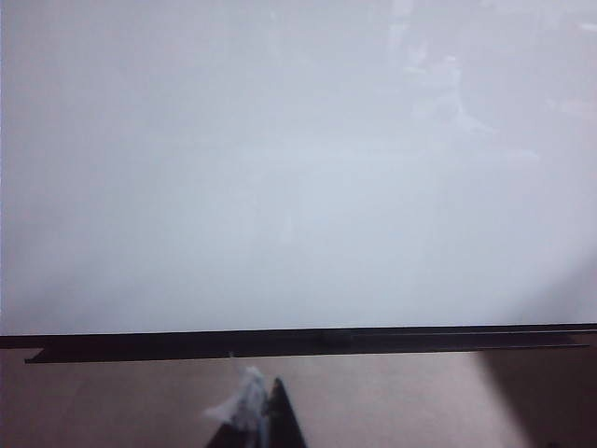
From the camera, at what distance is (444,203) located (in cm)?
43.0

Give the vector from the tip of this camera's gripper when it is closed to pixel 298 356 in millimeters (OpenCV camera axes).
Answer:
(1, 105, 367)

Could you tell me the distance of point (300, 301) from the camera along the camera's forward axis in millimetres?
471

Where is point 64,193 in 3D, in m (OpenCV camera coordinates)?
(-0.232, -0.030, 0.409)

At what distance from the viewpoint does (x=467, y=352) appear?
477 mm

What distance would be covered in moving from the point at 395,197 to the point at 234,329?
0.765ft

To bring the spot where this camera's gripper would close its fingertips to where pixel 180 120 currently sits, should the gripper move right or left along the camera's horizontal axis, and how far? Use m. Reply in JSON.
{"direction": "left", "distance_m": 0.105}

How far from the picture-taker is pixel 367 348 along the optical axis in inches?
18.53

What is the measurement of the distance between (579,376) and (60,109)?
575 mm

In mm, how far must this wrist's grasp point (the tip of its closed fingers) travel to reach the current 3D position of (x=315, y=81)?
327

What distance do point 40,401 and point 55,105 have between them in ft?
0.913

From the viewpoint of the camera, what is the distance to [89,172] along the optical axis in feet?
1.316

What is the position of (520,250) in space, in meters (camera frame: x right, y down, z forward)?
(0.230, 0.027, 0.458)

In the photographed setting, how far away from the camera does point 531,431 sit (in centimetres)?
38.3

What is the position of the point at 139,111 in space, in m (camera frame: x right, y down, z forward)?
(-0.149, -0.102, 0.381)

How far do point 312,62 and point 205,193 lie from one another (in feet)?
0.523

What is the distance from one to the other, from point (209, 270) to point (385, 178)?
0.679ft

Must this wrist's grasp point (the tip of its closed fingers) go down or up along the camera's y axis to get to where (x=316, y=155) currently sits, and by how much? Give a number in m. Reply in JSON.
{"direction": "up", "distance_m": 0.105}

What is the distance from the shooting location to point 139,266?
0.445 metres

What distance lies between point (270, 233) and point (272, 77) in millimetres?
152

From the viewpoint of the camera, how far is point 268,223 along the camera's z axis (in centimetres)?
43.1

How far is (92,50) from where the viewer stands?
1.175 feet
